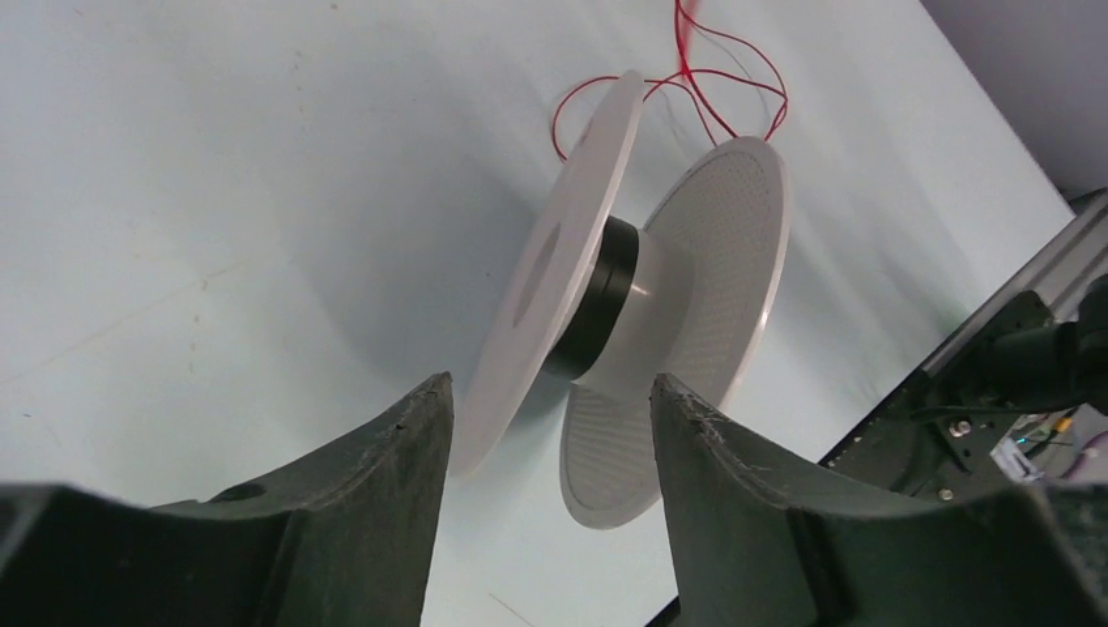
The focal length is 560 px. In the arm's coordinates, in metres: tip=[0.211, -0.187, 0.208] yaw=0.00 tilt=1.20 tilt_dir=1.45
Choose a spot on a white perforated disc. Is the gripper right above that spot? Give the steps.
White perforated disc: pixel (721, 216)
Going straight down, the gripper lands at: (515, 408)
Gap right in the image ≈ 0.084 m
Gap up in the image ≈ 0.080 m
Image right, in the arm's axes = (cos(yaw), sin(yaw)) = (cos(0.00), sin(0.00)) = (1.000, 0.000)
Image up, in the arm's axes = (-sin(yaw), cos(yaw)) = (0.000, 1.000)
Move = gap right · image right + gap up · image up = 0.084 · (1.000, 0.000) + 0.080 · (0.000, 1.000) = (0.084, 0.080) m
New position = tip + move = (0.211, -0.187) + (0.084, 0.080) = (0.295, -0.107) m
Distance to move = √(0.084² + 0.080²) = 0.116 m
Lined up (within 0.02 m)? 0.116 ≥ 0.02, so no
